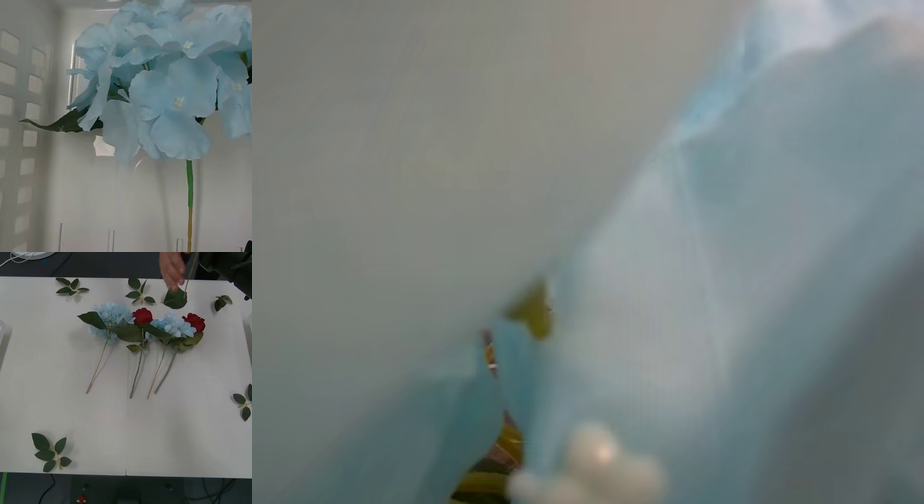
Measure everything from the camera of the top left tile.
range to the blue flower near x=178, y=78	6.0 inches
true distance point x=43, y=111 to the blue flower near x=178, y=78	6.2 inches
point x=43, y=111 depth value	10.4 inches
point x=73, y=221 camera distance	10.2 inches
estimated depth of point x=101, y=187	10.1 inches
